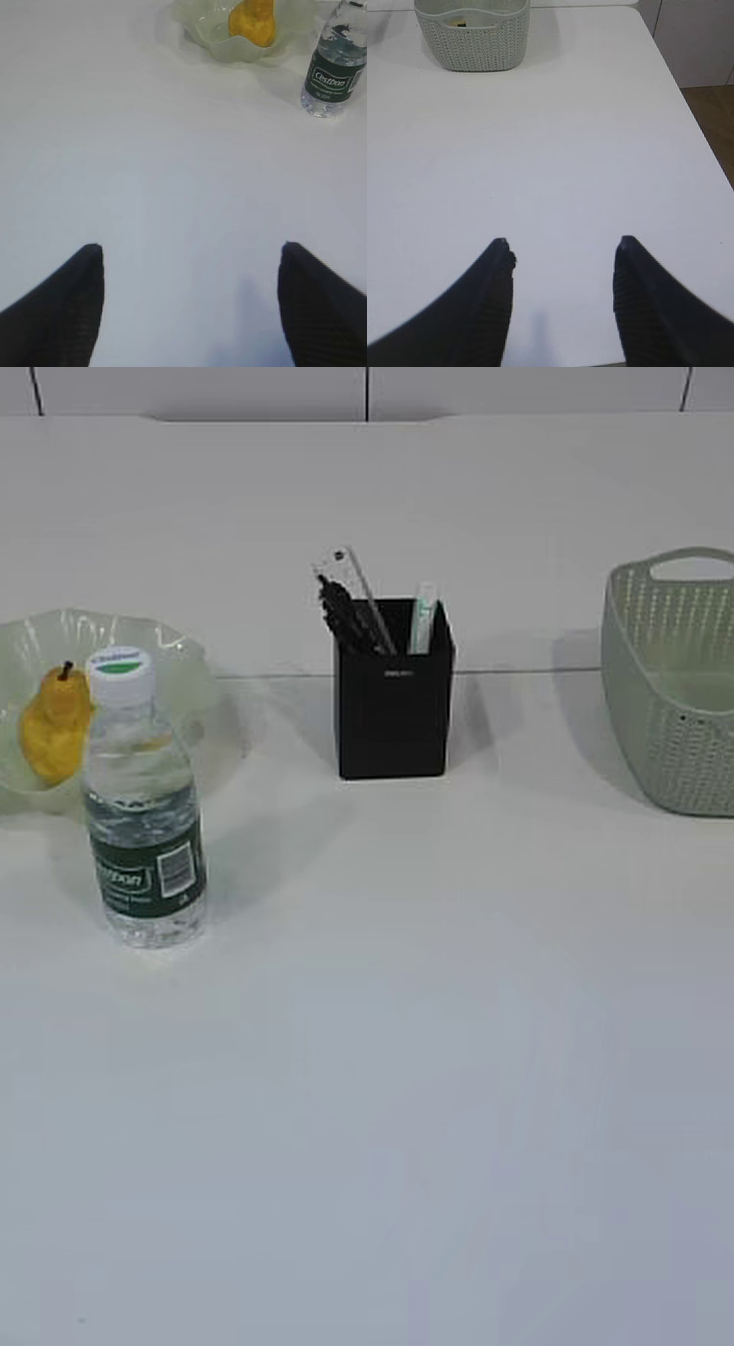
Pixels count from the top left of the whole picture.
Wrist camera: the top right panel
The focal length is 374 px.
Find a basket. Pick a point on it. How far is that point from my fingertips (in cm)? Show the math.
Where the fingertips would meet: at (561, 247), depth ≈ 12.1 cm
Basket: at (474, 38), depth ≈ 49.8 cm
Ahead = object depth - fingertip depth = 49.8 - 12.1 = 37.7 cm
Right of the fingertips ≈ -11.8 cm
Down from the fingertips ≈ -19.8 cm
Straight-line distance = √(ahead² + right² + down²) = √(37.7² + (-11.8)² + (-19.8)²) = 44.2 cm
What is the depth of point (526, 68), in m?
0.564
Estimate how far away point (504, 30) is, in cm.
50.0
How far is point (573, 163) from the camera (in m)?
0.443
